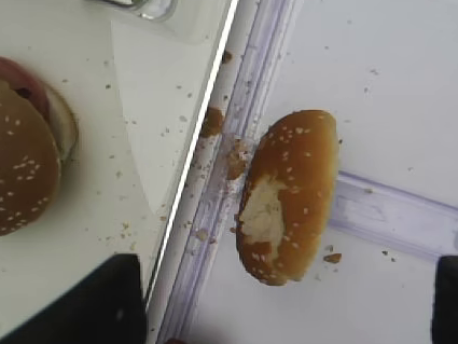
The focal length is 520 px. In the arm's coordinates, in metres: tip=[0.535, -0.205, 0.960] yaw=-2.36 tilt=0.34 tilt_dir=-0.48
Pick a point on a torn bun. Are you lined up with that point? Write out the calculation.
Torn bun: at (283, 195)
Where the gripper would land: (313, 213)
Offset right in the image ≈ -0.014 m
Offset up in the image ≈ 0.007 m
Image right, in the arm's axes = (cos(yaw), sin(yaw)) = (cos(-2.36), sin(-2.36)) = (-0.710, -0.704)
Image up, in the arm's axes = (-sin(yaw), cos(yaw)) = (0.704, -0.710)
Move = offset right × image right + offset up × image up = -0.014 × (-0.710, -0.704) + 0.007 × (0.704, -0.710) = (0.015, 0.005) m
Target = tip + move = (0.535, -0.205) + (0.015, 0.005) = (0.550, -0.200) m
Length of the move = √(0.015² + 0.005²) = 0.016 m
Lined up (within 0.02 m)? 0.016 < 0.02, so yes
